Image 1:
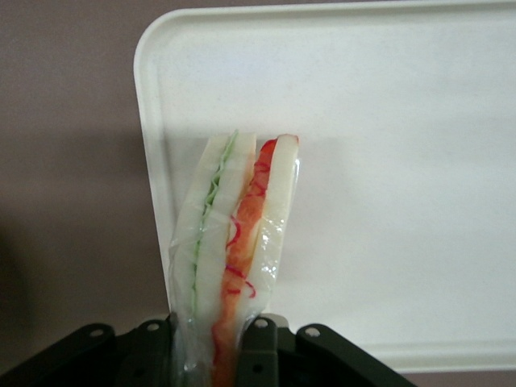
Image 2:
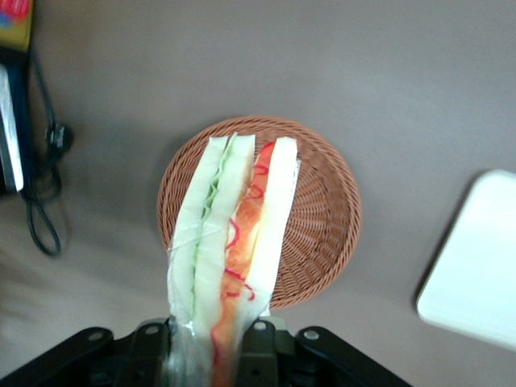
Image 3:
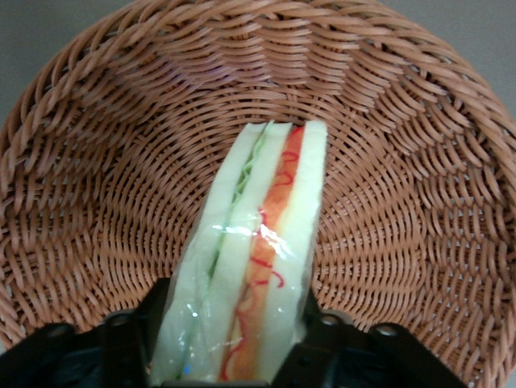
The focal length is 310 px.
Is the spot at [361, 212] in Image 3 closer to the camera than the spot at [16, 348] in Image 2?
yes
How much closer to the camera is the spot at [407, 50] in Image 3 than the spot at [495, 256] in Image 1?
0.10 metres
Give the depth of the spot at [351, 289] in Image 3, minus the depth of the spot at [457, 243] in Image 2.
-0.28 metres
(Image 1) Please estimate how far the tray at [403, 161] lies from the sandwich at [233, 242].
0.14 metres
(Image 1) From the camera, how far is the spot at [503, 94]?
0.20 metres
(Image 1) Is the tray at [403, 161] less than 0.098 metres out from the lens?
no
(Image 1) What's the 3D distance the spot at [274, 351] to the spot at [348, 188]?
0.15 metres
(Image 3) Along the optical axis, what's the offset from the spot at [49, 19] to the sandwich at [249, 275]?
-0.06 metres
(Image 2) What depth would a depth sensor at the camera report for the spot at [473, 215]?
0.48 metres
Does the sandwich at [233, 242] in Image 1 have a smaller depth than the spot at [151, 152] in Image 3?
yes
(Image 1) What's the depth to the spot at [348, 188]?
0.22 metres
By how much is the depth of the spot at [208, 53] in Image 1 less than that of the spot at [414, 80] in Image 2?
0.25 metres
